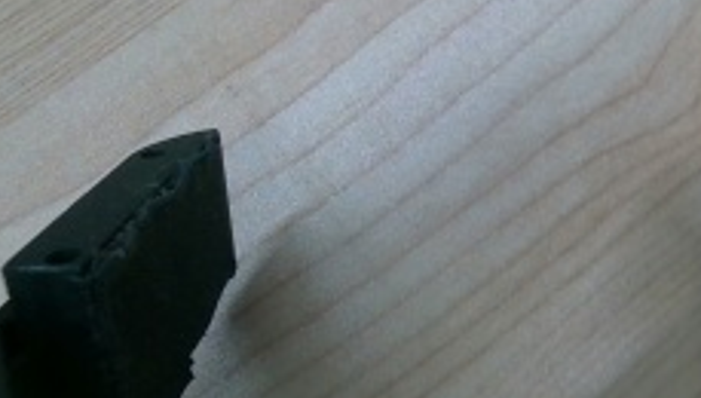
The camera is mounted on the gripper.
| the spot at pixel (423, 228) distance from viewpoint | 105 mm |
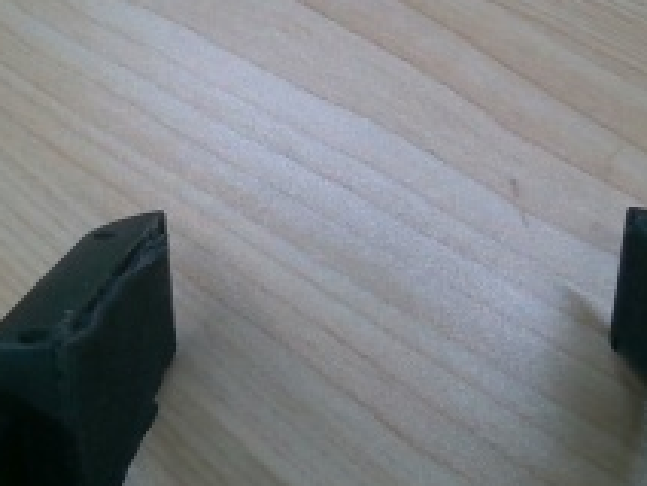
| the spot at pixel (226, 126) distance from viewpoint | 126 mm |
